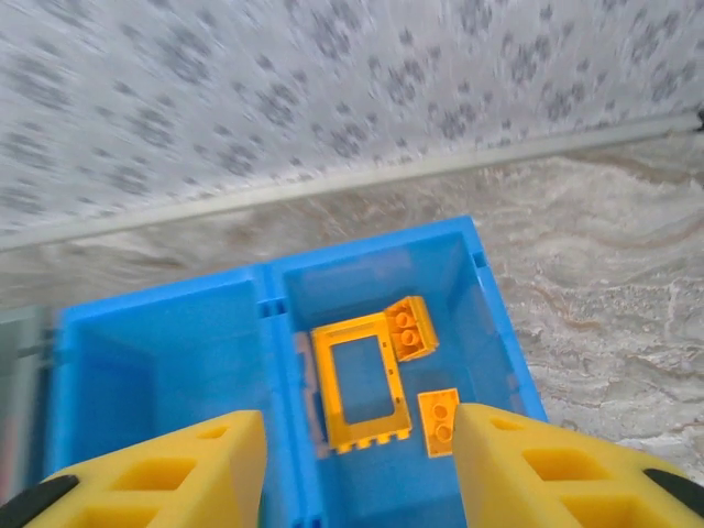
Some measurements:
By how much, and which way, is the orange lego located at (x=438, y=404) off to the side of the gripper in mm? right 67 millimeters
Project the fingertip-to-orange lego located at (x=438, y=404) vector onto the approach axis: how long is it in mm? 191 millimeters
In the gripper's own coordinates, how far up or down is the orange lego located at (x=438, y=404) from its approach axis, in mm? down 174 millimeters
